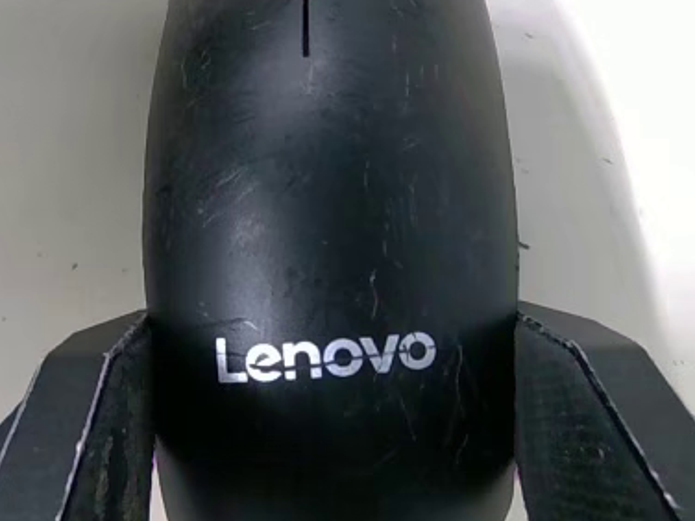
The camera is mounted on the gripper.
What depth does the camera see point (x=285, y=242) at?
About 8.8 cm
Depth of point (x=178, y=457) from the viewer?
About 8.9 cm
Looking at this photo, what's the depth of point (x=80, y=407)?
About 6.6 cm
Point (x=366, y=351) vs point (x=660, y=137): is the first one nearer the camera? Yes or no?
Yes
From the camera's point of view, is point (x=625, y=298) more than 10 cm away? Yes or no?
Yes
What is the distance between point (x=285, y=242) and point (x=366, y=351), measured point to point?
About 1.6 cm
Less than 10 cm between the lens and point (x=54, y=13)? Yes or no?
No
